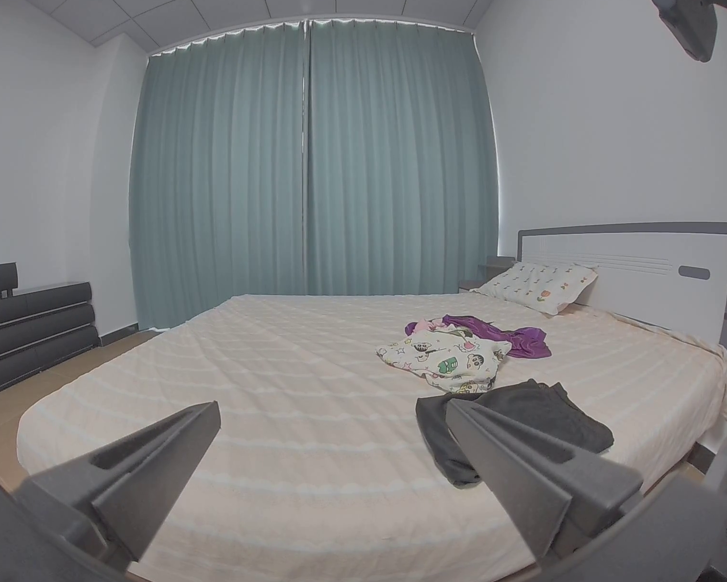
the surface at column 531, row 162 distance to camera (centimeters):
148
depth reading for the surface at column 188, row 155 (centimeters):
161
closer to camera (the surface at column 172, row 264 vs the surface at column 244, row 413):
surface at column 244, row 413
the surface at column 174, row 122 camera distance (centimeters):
154
